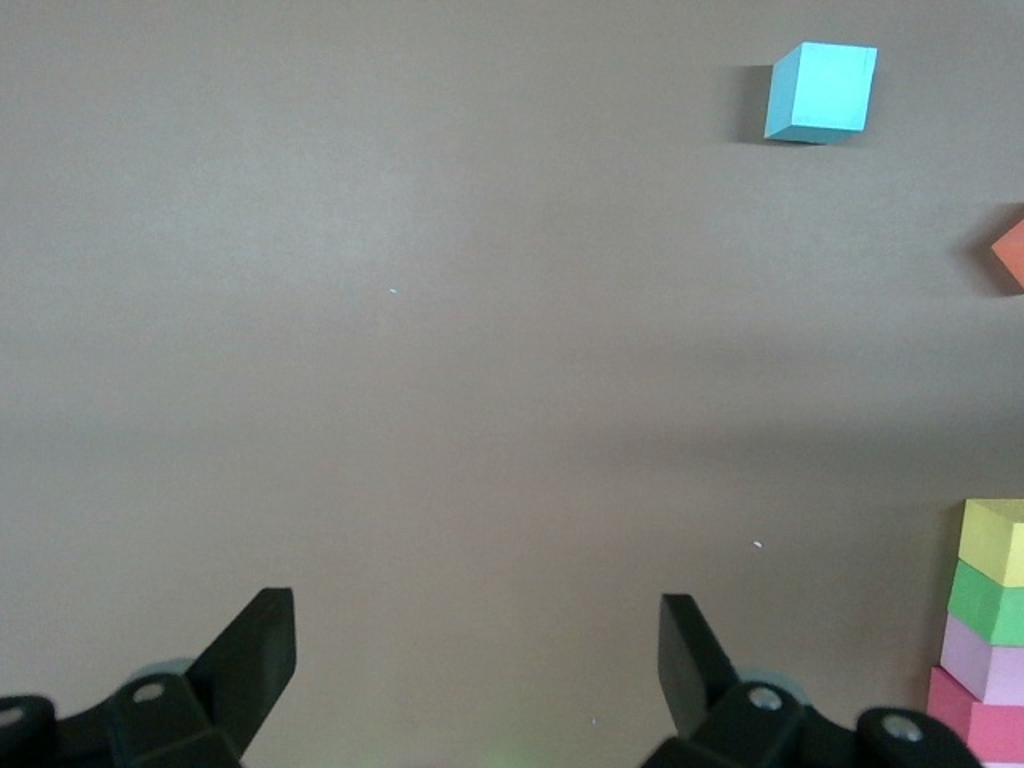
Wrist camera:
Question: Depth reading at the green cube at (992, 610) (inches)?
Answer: about 22.9 in

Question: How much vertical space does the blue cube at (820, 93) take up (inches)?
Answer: about 2.4 in

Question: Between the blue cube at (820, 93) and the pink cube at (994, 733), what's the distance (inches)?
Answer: about 24.3 in

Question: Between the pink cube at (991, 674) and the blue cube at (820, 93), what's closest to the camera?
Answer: the blue cube

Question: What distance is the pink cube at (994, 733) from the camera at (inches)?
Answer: about 23.5 in

